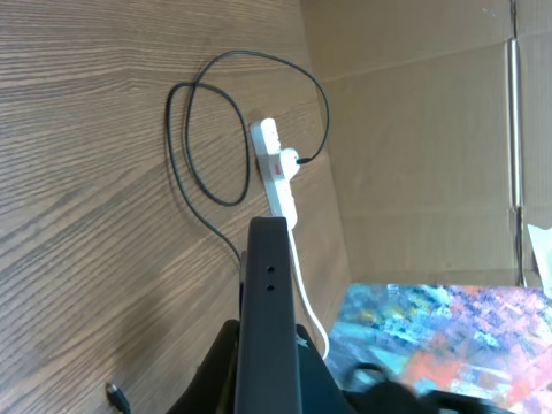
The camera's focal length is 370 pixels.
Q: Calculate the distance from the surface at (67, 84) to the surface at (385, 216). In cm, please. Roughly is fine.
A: ~86 cm.
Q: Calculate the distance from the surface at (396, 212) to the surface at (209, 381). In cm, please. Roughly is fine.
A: ~101 cm.
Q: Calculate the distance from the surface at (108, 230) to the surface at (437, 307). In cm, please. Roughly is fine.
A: ~97 cm.
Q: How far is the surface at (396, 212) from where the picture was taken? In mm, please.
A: ~1019 mm.
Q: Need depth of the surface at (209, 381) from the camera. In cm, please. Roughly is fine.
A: ~6 cm.
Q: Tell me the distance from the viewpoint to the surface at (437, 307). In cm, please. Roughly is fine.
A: ~106 cm.
